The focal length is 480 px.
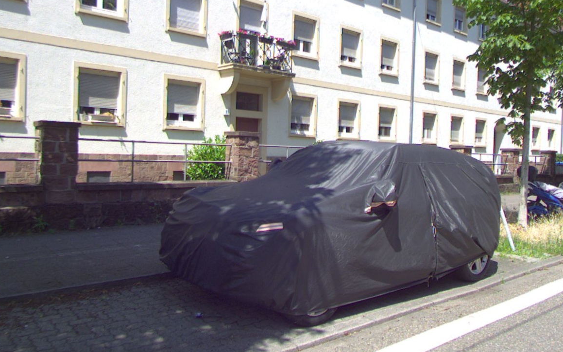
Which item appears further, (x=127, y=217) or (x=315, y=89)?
(x=315, y=89)

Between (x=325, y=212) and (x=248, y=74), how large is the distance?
43.7 ft

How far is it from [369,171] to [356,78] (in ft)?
54.9

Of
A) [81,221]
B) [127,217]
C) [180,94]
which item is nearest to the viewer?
[81,221]

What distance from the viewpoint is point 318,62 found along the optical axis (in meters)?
19.3

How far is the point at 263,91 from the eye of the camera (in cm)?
1754

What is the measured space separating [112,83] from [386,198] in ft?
37.8

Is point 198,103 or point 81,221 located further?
point 198,103

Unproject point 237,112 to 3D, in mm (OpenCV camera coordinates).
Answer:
(-1538, -2155, 16872)

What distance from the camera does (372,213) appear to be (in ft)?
15.5

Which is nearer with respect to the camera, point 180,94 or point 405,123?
point 180,94

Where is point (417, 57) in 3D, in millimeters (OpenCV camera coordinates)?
(6773, -5681, 23828)

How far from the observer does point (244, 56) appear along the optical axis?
16.7 metres

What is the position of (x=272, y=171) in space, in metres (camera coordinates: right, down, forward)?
(-0.11, -0.05, 5.70)

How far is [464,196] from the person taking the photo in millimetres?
5853

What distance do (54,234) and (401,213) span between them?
5.05 metres

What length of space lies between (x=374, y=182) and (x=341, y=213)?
528 mm

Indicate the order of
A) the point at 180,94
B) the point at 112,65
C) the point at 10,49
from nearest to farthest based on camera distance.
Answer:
the point at 10,49, the point at 112,65, the point at 180,94

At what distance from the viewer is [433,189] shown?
213 inches

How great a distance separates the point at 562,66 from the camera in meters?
15.7

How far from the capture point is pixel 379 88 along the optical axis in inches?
866

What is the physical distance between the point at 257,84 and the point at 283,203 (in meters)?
13.6

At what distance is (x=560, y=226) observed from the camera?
8.90 meters
